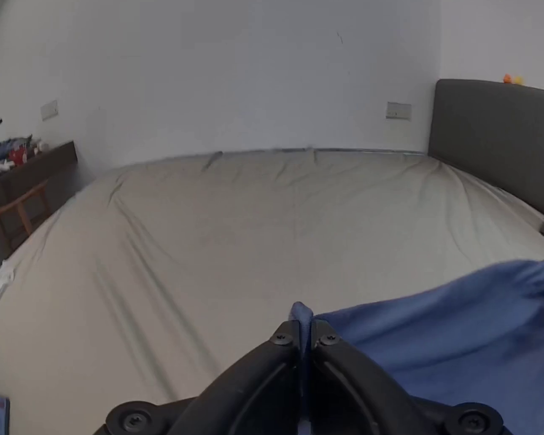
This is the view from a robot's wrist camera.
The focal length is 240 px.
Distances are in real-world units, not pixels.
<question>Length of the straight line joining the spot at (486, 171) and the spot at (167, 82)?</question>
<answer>165.0 cm</answer>
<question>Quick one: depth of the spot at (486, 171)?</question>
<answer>81.1 cm</answer>
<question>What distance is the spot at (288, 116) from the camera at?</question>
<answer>118.5 cm</answer>
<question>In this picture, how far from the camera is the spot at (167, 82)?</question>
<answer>105.1 cm</answer>
